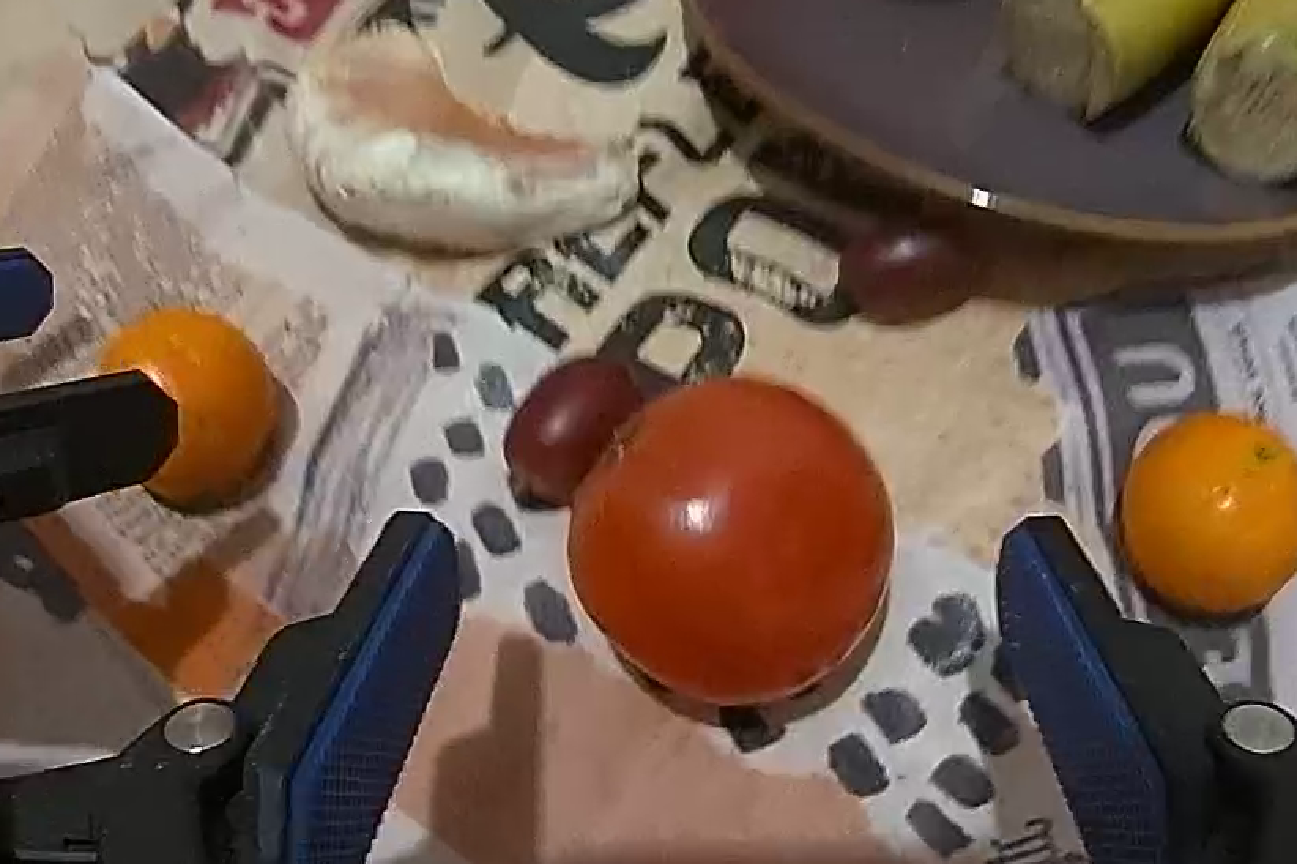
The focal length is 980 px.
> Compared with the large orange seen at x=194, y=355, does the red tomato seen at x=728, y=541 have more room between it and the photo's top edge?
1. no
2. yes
2
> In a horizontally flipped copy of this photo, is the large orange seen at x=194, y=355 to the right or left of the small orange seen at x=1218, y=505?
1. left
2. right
2
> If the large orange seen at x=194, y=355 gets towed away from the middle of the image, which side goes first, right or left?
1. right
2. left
2
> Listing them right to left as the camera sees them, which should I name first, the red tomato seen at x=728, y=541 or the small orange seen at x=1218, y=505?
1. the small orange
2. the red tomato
1
